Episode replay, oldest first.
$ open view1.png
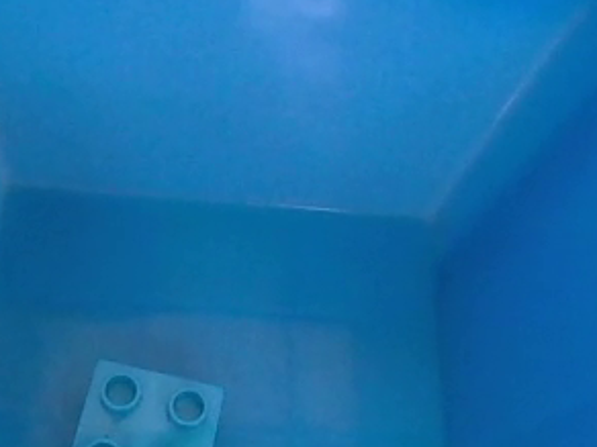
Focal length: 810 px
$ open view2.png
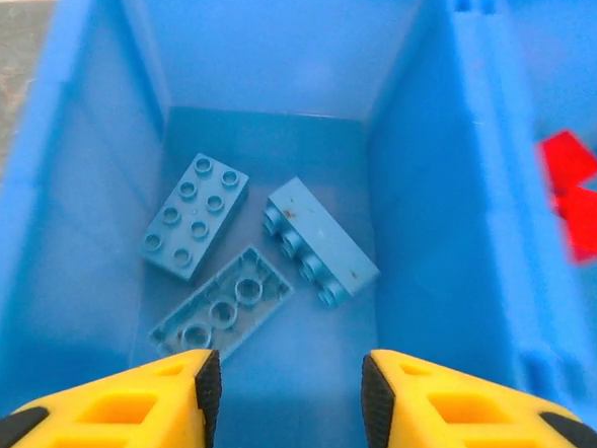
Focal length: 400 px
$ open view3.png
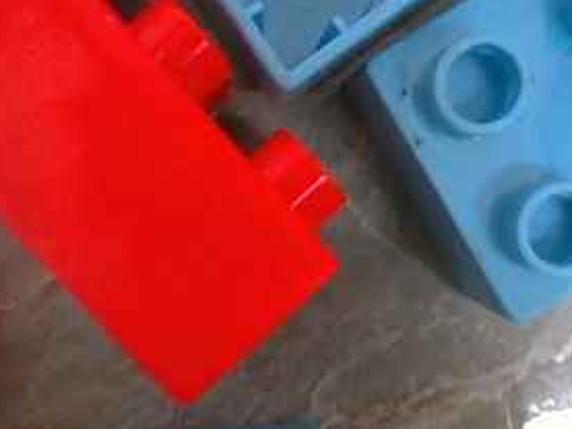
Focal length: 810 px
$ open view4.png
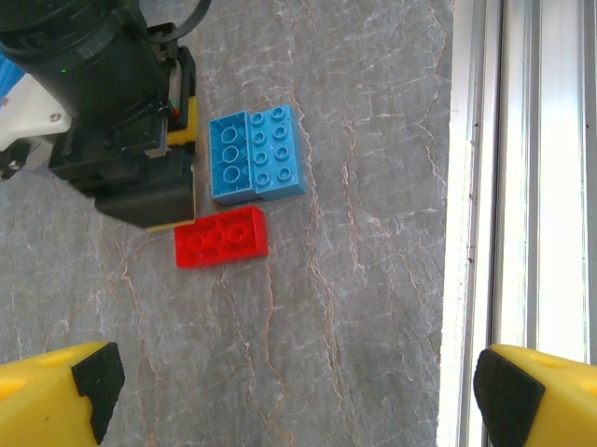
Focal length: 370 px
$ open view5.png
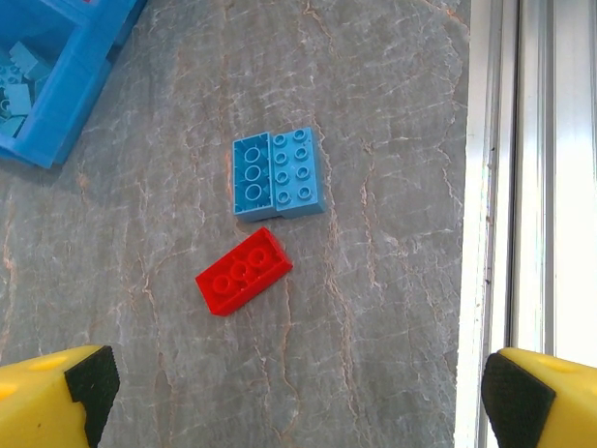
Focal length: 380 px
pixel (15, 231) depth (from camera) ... 39 cm.
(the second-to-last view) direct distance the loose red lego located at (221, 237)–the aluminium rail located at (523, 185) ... 19 cm.
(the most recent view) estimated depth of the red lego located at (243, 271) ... 27 cm.
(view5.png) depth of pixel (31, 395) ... 6 cm.
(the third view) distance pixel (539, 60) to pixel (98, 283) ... 5 cm.
